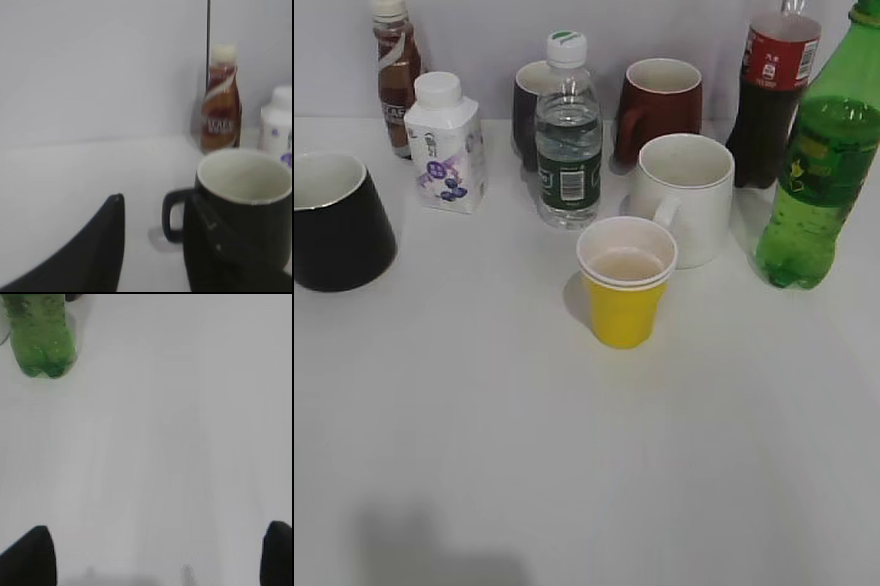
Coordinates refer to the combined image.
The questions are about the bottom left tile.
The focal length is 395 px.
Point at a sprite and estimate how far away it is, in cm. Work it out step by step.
Location: (38, 334)
Endpoints: (10, 340), (70, 327)
Apparent size = √((70 - 10)² + (340 - 327)²) = 61 px
True size ≈ 4.8 cm
Depth = focal length × true size / apparent size = 395 × 4.8 / 61 = 31.1 cm
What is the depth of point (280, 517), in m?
0.275
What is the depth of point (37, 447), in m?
0.304
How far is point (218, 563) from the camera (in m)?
0.255
